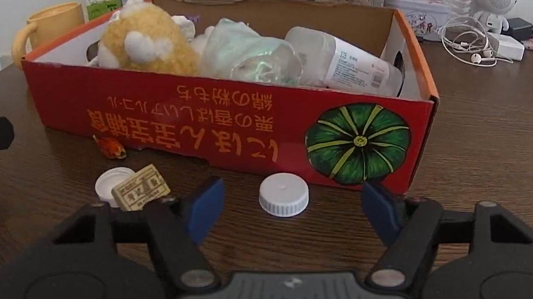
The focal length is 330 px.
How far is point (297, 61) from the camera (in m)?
0.20
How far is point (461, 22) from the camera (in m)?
0.53
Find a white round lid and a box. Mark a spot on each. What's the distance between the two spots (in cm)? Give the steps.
White round lid: pixel (283, 192), depth: about 18.4 cm
Box: pixel (236, 125), depth: about 18.7 cm
Offset across the image: about 4.7 cm
Depth offset = 18.7 - 18.4 = 0.3 cm
Distance = sqrt(offset across the image^2 + depth offset^2) = sqrt(4.7^2 + 0.3^2) = 4.7 cm
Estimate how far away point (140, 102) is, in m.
0.19
